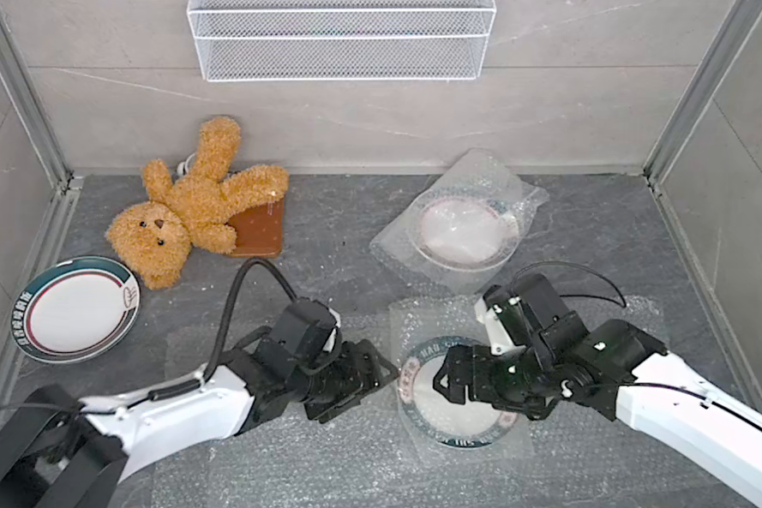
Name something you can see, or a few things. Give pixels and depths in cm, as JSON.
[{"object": "brown wooden block", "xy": [260, 227], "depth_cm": 110.7}, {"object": "brown teddy bear", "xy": [154, 242], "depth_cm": 101.9}, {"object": "white wire mesh basket", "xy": [407, 32], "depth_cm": 89.6}]
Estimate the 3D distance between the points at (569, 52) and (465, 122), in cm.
21.5
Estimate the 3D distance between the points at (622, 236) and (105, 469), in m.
1.00
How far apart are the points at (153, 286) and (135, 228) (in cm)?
10.1
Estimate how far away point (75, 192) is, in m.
1.23
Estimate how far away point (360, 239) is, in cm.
111.8
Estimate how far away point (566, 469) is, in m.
0.86
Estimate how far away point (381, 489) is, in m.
0.84
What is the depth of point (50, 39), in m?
1.05
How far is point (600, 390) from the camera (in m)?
0.56
